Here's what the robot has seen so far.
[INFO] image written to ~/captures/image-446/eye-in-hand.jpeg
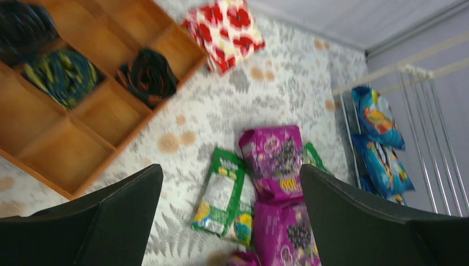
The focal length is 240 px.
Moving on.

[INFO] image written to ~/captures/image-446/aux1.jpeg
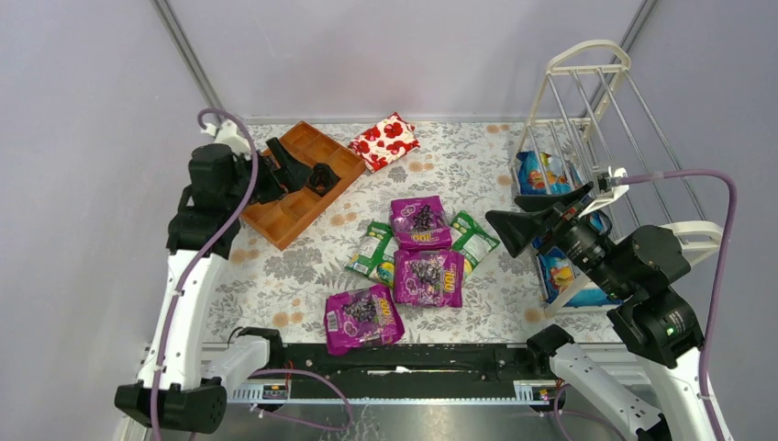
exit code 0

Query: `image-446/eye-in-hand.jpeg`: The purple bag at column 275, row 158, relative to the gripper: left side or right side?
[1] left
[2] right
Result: 2
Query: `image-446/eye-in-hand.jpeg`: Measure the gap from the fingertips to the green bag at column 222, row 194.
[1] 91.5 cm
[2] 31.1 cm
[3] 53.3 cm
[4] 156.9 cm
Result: 2
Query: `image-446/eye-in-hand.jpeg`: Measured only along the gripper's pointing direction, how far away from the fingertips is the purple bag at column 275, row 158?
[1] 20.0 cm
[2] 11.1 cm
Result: 1
